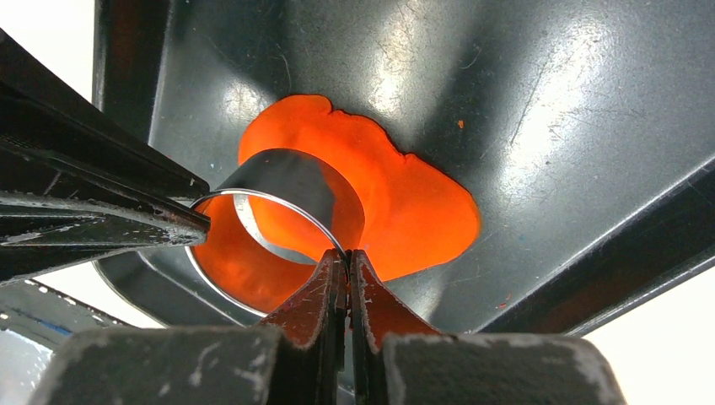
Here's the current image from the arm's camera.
Can you tell if the surface at (x=273, y=314) is more than 4.8 cm away from the camera?

yes

So how far away from us is the surface at (x=329, y=78) in this picture? A rough figure will do.

The distance from the camera to the surface at (x=329, y=78) is 15 cm.

camera to the surface at (x=12, y=137) distance pls
A rough figure will do.

In camera coordinates, the surface at (x=12, y=137) has a depth of 10 cm.

I need to know which of the surface at (x=186, y=230) and the surface at (x=12, y=116) is farther from the camera.

Of the surface at (x=186, y=230) and the surface at (x=12, y=116), the more remote from the camera is the surface at (x=186, y=230).

Camera distance of the surface at (x=602, y=80)? A rough figure will do.

The surface at (x=602, y=80) appears at a camera distance of 12 cm.

